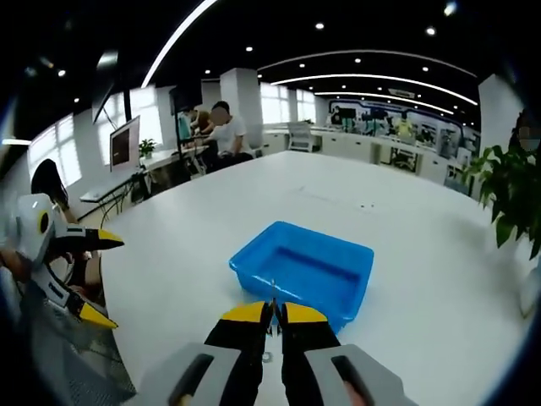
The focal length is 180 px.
- If I'm looking through this camera, how far away is the surface at column 270, row 65?
- 319.1 cm
- How much distance separates the camera from the surface at column 412, row 167?
- 337.4 cm
- Can you tell how far the surface at column 389, row 332 is from the camera?
- 15.5 cm
- From where this photo was taken, how far away is the surface at column 387, row 172?
- 72.8 cm
- What's the z-distance of the surface at column 385, row 169 from the camera?
- 75.9 cm
- Of the surface at column 368, row 301 and the surface at column 374, row 263, which one is farther from the camera?
- the surface at column 374, row 263
